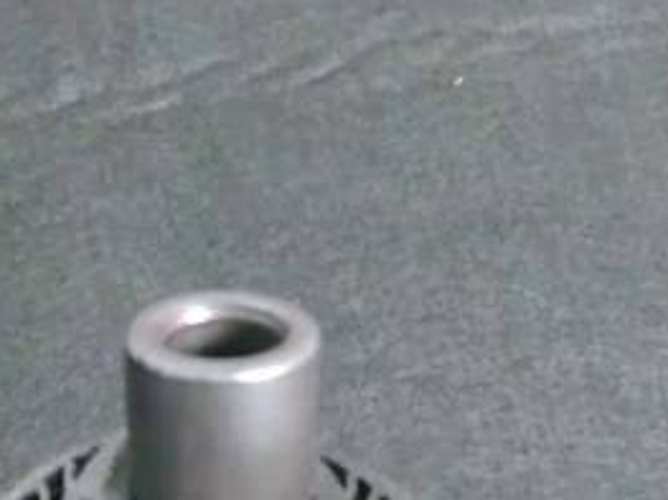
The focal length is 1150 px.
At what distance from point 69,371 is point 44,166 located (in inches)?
1.86

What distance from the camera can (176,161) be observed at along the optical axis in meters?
0.255

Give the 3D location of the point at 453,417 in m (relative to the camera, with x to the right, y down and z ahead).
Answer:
(0.025, 0.036, 0.246)

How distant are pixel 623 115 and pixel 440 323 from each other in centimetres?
8.1

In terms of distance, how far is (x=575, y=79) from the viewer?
0.977ft

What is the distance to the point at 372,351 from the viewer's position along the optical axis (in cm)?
24.8

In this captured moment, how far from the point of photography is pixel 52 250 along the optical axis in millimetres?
237

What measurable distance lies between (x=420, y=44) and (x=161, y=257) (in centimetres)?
9.0

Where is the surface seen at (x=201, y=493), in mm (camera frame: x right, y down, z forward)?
(-13, 24, 113)

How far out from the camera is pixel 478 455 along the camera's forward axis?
24.4 cm

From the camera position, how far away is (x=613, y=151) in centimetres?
29.1

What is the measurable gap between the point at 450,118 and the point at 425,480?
0.298 feet

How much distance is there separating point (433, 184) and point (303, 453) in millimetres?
161

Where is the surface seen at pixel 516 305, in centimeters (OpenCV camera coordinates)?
(4.1, 1.3, 26.3)

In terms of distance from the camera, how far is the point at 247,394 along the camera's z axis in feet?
0.358

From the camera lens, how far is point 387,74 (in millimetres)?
282

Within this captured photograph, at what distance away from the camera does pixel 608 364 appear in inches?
10.36
